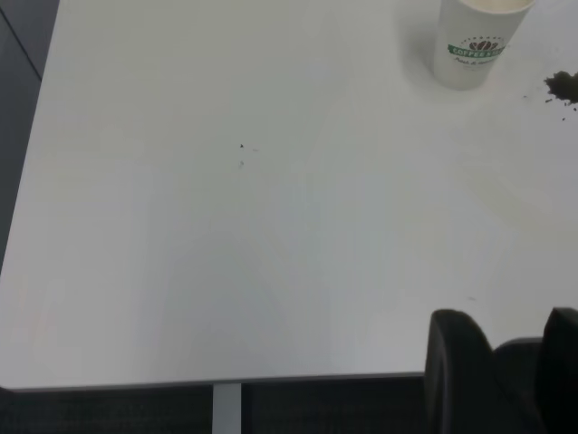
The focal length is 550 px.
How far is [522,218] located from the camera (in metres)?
0.533

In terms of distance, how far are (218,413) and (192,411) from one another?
0.644ft

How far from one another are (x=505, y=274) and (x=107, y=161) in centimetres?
40.3

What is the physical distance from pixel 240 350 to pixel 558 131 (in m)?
0.392

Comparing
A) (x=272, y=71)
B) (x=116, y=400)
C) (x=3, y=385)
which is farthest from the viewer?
(x=116, y=400)

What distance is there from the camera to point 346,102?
23.62 inches

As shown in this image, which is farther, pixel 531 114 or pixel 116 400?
pixel 116 400

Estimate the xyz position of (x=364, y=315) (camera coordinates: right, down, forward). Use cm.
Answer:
(6.7, 8.8, 49.2)

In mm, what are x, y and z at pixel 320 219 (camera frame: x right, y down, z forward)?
(30, 3, 536)

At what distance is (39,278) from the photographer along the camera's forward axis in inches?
20.27

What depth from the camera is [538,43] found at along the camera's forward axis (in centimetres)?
63.2

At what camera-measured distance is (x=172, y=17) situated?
0.660m

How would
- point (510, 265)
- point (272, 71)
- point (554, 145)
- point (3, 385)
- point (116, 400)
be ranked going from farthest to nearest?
point (116, 400) → point (272, 71) → point (554, 145) → point (510, 265) → point (3, 385)

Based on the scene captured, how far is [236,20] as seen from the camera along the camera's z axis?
0.657 meters

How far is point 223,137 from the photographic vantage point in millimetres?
582

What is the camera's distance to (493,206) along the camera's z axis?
54.0 cm

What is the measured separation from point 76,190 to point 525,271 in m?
0.435

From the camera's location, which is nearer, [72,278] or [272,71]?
[72,278]

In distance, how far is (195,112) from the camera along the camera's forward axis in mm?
597

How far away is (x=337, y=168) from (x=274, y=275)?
13.2cm

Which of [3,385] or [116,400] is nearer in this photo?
[3,385]

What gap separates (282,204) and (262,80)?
15.7 cm

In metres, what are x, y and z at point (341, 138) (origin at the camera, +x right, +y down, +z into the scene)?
(0.055, -0.082, 0.579)
